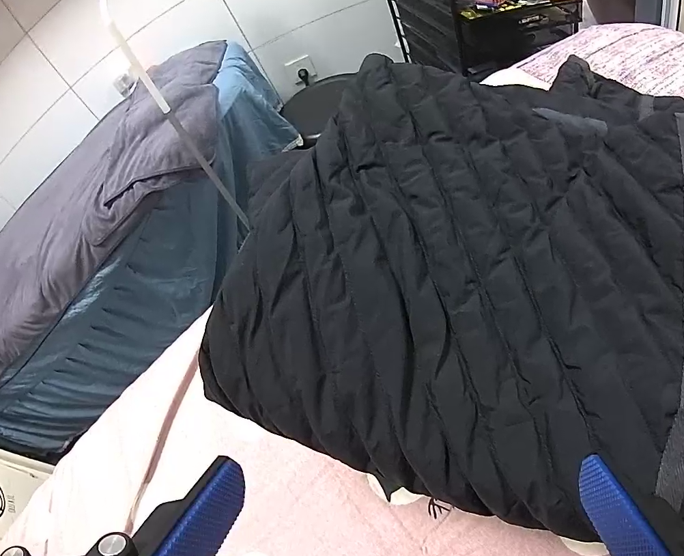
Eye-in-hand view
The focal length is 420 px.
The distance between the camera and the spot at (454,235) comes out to 24.2 cm.
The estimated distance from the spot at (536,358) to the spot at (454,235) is 8.7 cm.
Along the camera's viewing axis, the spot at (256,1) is 128.1 cm out.
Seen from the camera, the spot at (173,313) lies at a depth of 119.3 cm.
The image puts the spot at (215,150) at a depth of 92.9 cm.
